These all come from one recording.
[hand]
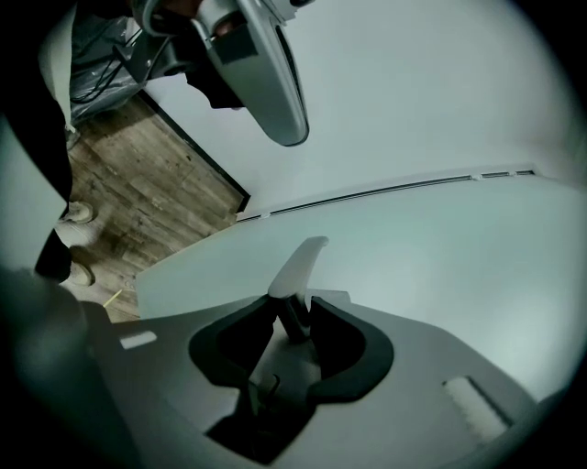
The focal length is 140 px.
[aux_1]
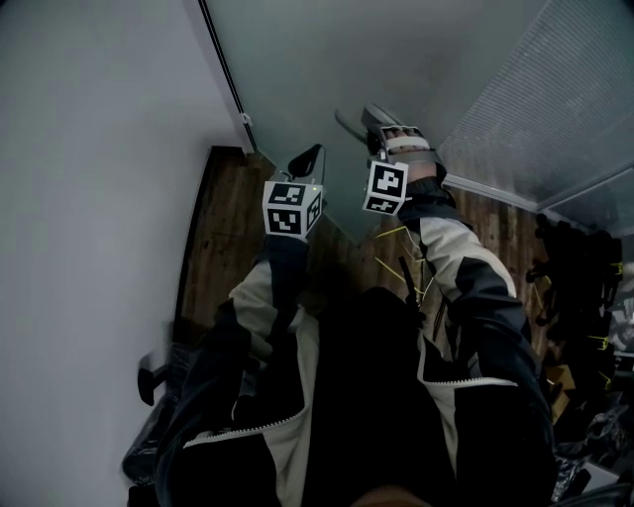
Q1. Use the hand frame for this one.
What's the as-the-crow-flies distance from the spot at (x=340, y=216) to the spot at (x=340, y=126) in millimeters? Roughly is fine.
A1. Straight line: 452 mm.

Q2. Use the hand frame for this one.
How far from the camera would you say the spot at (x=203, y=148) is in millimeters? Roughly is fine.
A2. I'd say 849 mm.

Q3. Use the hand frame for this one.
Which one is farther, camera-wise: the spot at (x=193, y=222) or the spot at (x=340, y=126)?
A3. The spot at (x=193, y=222), by depth.

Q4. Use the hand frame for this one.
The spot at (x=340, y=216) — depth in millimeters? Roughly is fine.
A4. Depth: 642 mm.

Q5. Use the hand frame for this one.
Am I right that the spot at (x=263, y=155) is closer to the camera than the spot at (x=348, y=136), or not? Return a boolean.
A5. False

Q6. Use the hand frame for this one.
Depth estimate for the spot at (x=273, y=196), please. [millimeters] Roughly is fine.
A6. About 1006 mm from the camera.

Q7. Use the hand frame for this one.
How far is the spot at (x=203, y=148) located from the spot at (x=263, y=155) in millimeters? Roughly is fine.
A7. I'd say 509 mm.

